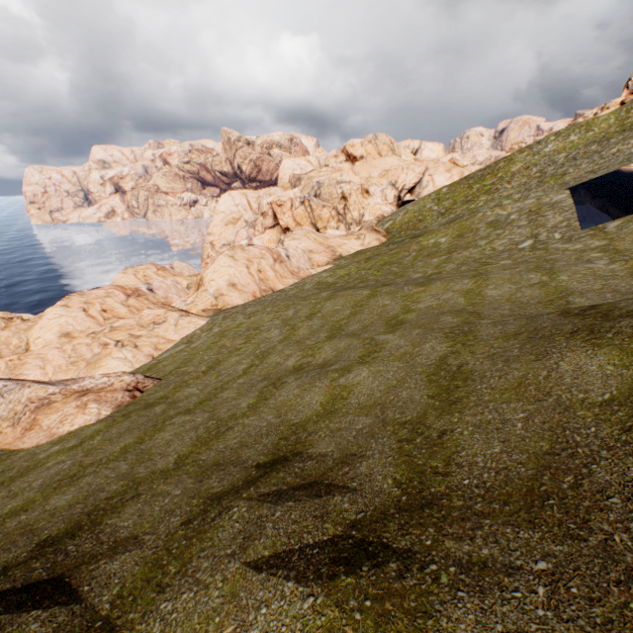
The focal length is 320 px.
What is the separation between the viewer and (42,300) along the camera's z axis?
66688 millimetres

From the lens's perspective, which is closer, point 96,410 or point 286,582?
point 286,582

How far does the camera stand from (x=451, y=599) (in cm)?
301

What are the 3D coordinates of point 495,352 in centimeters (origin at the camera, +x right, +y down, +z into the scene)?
(473, 96, 839)

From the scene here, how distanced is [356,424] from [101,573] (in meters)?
5.40

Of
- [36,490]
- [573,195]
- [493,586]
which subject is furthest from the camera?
[573,195]

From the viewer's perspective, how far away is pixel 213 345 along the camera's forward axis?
21.2m

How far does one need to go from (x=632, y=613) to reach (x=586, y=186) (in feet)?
119

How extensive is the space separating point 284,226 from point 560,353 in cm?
7237

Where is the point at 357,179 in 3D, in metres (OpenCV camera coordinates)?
(9.42, -31.43, 72.62)

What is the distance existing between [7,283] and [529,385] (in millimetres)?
106661

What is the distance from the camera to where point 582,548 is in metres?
3.11

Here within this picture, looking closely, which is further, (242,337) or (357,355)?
(242,337)

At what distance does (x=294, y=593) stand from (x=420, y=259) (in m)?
29.1

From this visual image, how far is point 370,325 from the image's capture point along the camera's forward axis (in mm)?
15664

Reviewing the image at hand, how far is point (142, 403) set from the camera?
1508 cm

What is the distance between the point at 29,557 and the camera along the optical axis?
18.6 feet

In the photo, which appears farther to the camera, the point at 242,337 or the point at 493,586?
the point at 242,337

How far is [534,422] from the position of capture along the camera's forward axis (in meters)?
5.36

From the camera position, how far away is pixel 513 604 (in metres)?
2.83

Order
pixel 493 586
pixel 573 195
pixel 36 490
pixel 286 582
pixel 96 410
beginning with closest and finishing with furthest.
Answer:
pixel 493 586
pixel 286 582
pixel 36 490
pixel 96 410
pixel 573 195

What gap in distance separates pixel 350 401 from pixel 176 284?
3806cm

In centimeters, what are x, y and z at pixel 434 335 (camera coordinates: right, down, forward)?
(429, 70, 1148)
